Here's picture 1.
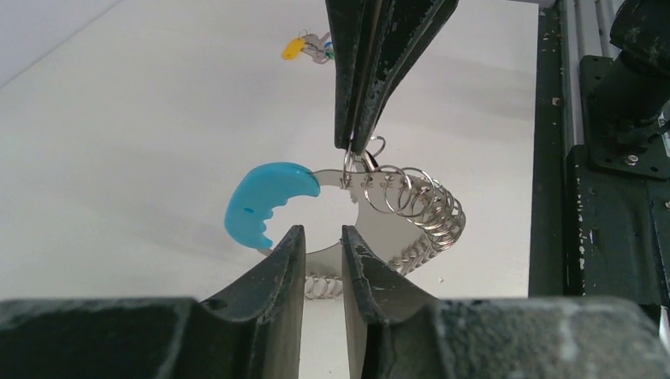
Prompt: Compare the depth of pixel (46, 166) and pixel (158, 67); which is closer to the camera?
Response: pixel (46, 166)

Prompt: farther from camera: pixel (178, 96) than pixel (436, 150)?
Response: yes

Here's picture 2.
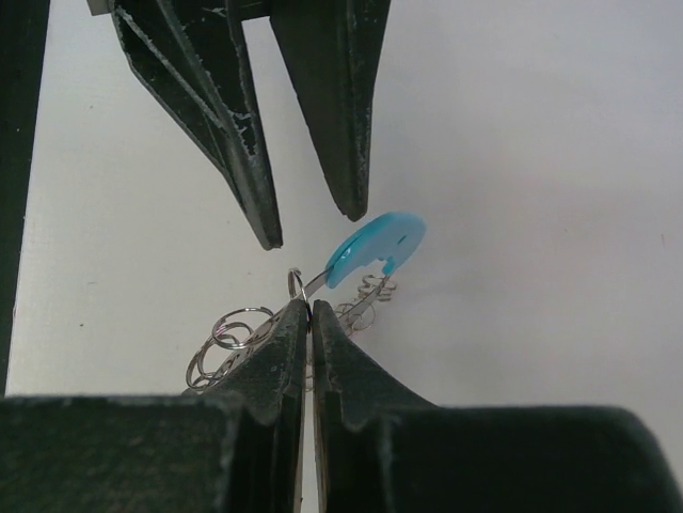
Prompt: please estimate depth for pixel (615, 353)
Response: 38.8 cm

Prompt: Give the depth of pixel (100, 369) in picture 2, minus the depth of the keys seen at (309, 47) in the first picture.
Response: -28.2 cm

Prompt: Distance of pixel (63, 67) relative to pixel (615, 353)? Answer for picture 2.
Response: 46.8 cm

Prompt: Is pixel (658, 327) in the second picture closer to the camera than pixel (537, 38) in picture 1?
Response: yes

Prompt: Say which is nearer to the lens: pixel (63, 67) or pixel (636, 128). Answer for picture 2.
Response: pixel (63, 67)

